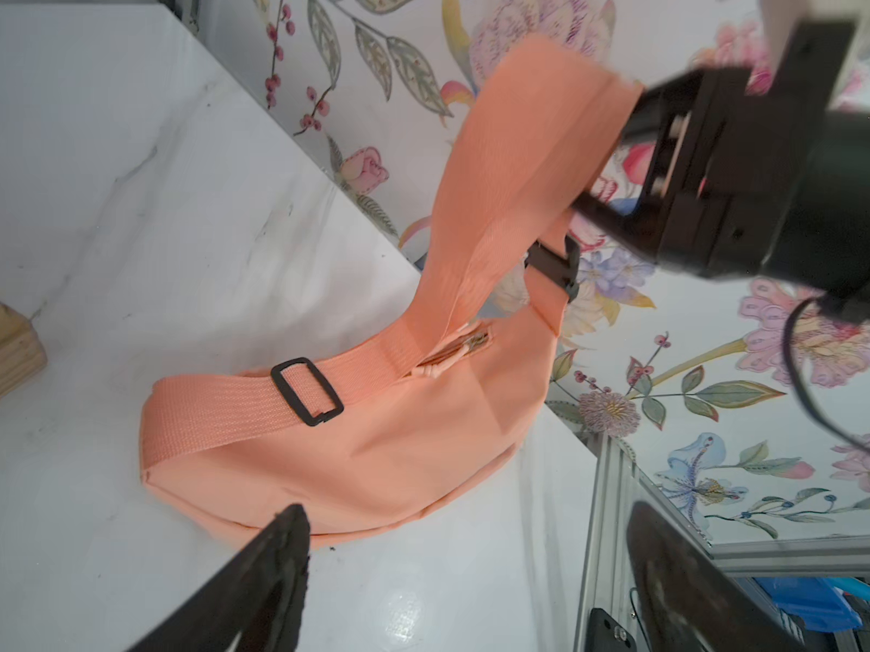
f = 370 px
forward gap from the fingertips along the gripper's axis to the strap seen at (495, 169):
113 millimetres
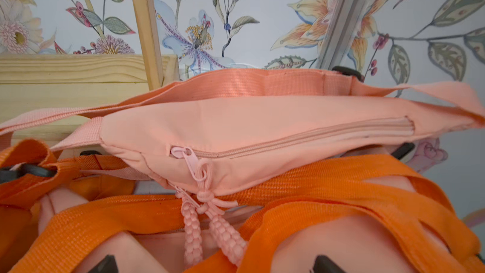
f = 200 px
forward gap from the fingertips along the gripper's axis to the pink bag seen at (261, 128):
109 millimetres
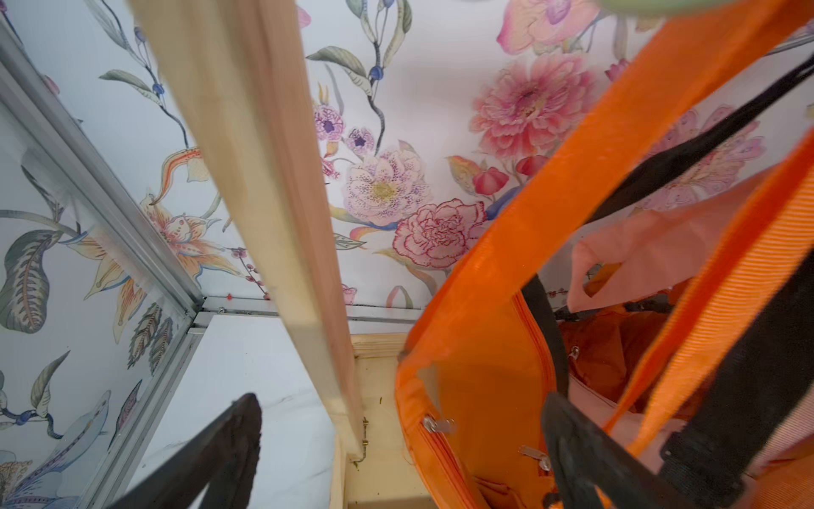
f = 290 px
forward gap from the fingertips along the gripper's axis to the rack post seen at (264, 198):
7 millimetres
